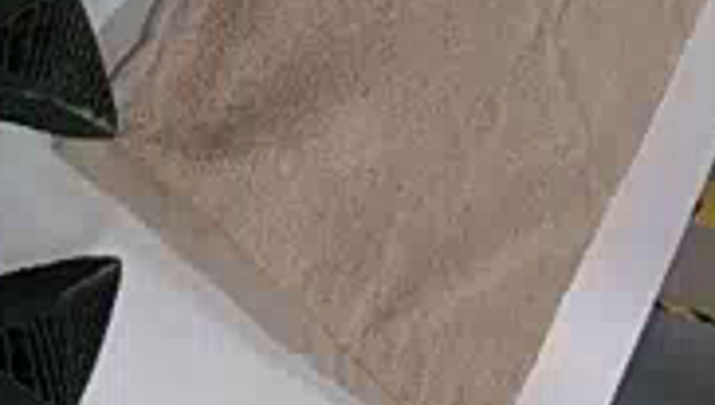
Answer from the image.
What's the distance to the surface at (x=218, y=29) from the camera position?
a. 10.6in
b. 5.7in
a.
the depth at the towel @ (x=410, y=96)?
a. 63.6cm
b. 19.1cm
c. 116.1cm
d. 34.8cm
d.
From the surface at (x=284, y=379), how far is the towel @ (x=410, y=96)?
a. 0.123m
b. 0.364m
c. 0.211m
a.
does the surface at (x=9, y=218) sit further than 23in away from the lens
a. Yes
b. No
b.
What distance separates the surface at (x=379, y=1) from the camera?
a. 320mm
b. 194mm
a.
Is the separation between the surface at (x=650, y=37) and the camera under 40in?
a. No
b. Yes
b.
